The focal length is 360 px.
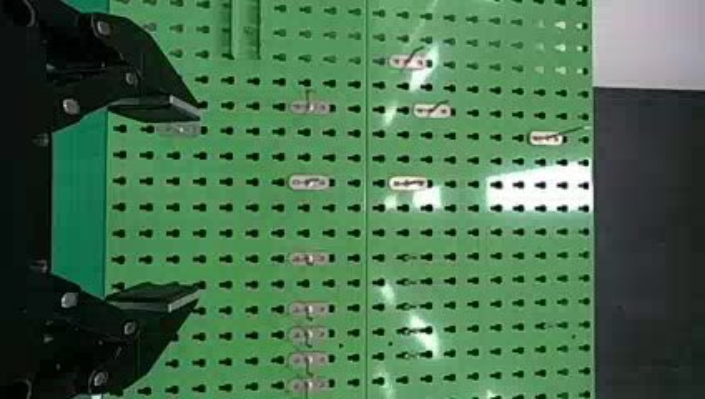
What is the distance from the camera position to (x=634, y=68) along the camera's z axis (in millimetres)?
1223

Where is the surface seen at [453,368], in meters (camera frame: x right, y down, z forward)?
(0.205, 0.335, 0.719)

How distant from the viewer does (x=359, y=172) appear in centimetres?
71.2

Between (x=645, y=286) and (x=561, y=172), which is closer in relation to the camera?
(x=561, y=172)

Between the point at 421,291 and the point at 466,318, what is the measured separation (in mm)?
109

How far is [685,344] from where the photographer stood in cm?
156.3

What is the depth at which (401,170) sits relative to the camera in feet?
2.364

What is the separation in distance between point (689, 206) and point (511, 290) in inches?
56.38

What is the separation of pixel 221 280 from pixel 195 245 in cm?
8.3

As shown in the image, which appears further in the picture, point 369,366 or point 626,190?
point 626,190

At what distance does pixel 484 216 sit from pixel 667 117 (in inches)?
56.36

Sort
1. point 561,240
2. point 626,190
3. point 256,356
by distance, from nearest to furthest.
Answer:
1. point 256,356
2. point 561,240
3. point 626,190

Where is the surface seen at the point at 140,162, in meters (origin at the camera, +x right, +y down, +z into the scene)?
(-0.397, -0.075, 0.671)

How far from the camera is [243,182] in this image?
27.14 inches

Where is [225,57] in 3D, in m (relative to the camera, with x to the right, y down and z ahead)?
(-0.245, -0.281, 0.694)

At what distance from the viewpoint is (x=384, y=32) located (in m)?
0.721

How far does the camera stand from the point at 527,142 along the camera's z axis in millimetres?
748

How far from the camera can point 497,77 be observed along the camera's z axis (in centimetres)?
74.3

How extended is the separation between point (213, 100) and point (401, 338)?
1.942ft

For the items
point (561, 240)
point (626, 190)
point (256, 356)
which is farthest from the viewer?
point (626, 190)

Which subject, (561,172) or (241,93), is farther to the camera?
(561,172)

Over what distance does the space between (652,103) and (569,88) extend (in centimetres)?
116.8

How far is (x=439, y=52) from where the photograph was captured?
2.402 feet
